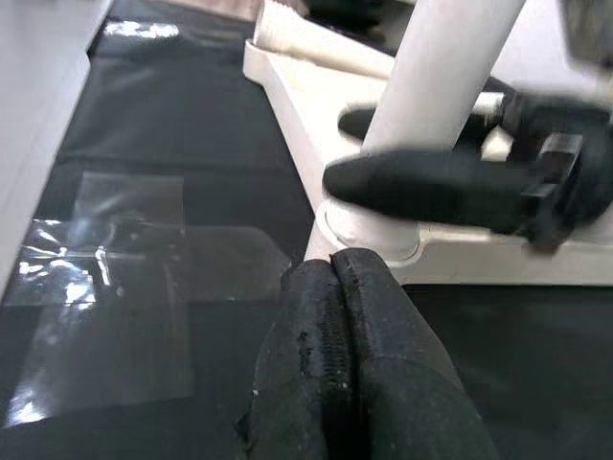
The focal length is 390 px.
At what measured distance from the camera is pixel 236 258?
228 millimetres

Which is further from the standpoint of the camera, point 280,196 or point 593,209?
point 280,196

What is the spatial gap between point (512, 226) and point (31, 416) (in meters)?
0.18

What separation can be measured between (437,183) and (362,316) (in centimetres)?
7.0

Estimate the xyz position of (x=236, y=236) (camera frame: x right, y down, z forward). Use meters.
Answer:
(-0.047, 0.004, 0.243)

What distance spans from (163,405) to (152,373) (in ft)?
0.05

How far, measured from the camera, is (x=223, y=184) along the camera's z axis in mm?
282

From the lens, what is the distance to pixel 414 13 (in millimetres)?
135

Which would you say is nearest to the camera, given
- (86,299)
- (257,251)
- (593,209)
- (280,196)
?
(593,209)

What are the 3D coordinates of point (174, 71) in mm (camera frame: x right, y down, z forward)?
(-146, -169, 411)

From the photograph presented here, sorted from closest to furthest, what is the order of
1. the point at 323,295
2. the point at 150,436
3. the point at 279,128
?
the point at 323,295, the point at 150,436, the point at 279,128

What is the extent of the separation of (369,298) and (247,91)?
0.40 metres

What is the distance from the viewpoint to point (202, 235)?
236mm

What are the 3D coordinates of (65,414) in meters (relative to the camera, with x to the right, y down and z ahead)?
(-0.094, 0.070, 0.146)

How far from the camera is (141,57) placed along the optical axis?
0.42m

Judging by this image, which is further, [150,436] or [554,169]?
[150,436]

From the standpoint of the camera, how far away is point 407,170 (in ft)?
0.41

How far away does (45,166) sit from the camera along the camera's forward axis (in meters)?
0.25

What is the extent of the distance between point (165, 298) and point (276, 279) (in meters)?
0.06

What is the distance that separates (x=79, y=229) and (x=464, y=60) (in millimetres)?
207

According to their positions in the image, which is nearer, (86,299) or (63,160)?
(86,299)

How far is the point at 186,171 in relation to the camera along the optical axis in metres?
0.28

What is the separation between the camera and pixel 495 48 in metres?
0.13
